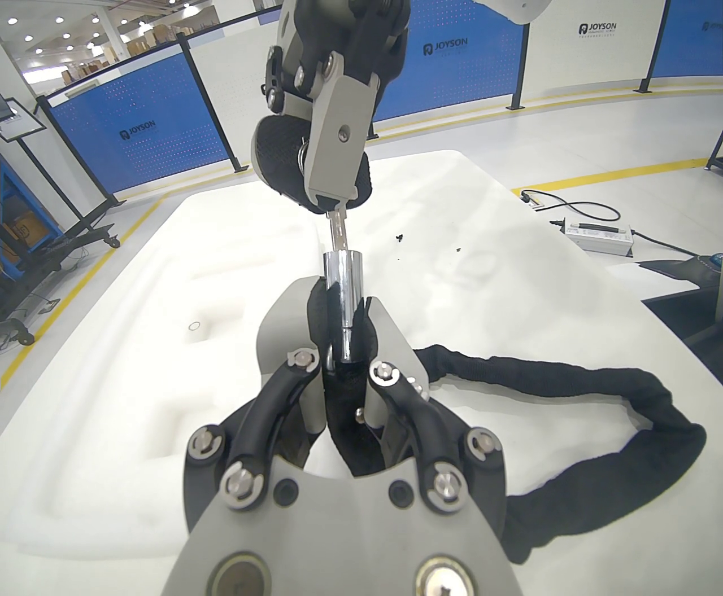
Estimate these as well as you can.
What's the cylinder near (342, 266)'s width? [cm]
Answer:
1.6 centimeters
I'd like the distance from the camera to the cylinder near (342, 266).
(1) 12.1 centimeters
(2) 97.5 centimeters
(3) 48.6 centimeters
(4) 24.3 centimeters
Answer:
1
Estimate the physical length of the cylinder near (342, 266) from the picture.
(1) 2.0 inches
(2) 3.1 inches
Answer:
1
